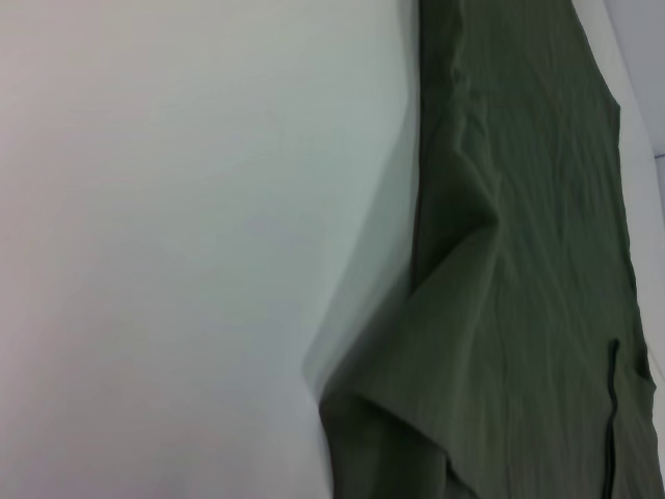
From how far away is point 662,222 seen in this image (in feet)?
3.671

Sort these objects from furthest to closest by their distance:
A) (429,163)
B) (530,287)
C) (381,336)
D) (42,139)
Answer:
(530,287)
(429,163)
(381,336)
(42,139)

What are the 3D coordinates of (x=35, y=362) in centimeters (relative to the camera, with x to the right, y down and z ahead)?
(-5.5, 2.0, 12.0)

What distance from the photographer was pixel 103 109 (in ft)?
0.480

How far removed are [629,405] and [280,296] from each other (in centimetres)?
46.3

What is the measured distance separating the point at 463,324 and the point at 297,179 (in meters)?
0.088

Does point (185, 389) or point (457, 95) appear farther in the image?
point (457, 95)

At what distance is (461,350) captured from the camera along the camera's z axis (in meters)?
0.236

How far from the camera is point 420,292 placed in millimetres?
248

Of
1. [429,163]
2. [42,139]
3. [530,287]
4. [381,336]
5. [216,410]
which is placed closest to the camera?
[42,139]

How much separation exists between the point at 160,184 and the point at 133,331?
0.123 feet

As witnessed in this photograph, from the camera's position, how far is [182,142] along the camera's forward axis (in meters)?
0.165

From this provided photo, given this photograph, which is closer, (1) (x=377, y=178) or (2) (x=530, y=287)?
(1) (x=377, y=178)

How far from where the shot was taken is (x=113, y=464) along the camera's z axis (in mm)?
130

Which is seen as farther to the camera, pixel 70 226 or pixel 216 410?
pixel 216 410

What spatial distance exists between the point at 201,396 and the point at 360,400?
0.066 meters

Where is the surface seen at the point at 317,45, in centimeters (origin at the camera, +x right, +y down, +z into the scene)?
(-0.3, -7.8, 23.7)

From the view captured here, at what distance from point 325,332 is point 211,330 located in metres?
0.052

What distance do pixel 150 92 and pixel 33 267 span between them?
0.058m

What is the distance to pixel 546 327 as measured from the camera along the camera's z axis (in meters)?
0.399

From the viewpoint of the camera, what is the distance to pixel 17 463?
0.373ft

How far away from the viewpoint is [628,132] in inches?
37.81

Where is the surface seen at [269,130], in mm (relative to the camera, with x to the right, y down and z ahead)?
(-18, -39, 200)
